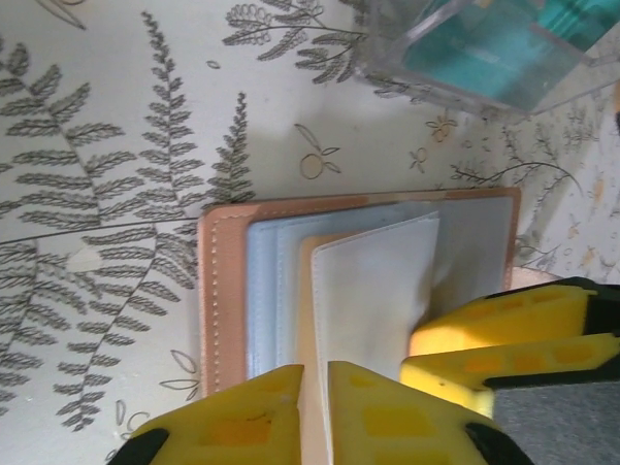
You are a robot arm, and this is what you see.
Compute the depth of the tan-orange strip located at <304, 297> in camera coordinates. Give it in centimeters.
12.7 centimeters

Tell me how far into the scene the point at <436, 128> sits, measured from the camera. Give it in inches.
6.2 inches

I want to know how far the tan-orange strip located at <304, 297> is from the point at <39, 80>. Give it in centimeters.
8.7 centimeters

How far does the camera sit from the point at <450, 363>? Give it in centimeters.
12.2 centimeters

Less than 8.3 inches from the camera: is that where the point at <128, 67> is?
yes

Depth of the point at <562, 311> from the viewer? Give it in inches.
5.4 inches

